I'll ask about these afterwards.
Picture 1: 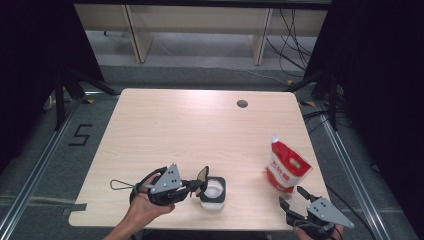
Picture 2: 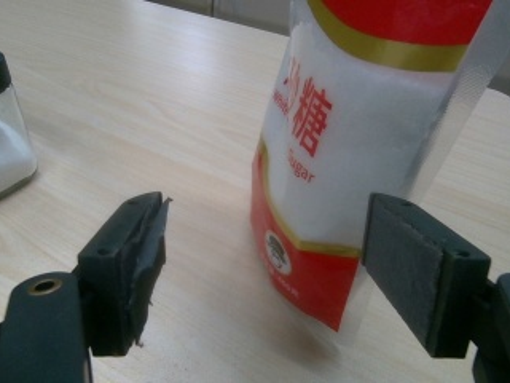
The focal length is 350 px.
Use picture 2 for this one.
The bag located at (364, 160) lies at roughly 11.2 cm from the camera.
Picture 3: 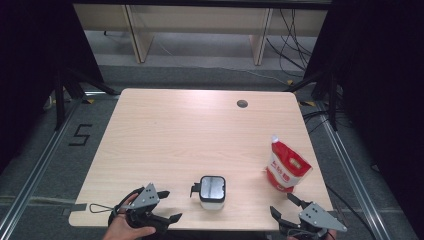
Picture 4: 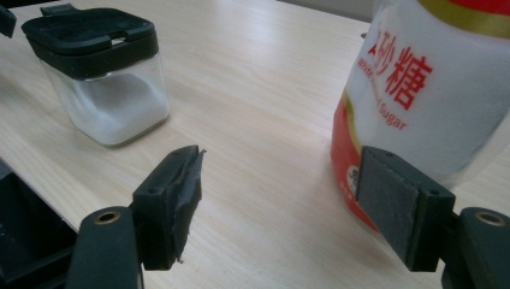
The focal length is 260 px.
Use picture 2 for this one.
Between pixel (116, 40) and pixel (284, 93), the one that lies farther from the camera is pixel (116, 40).
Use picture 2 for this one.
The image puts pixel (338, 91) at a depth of 10.8 cm.
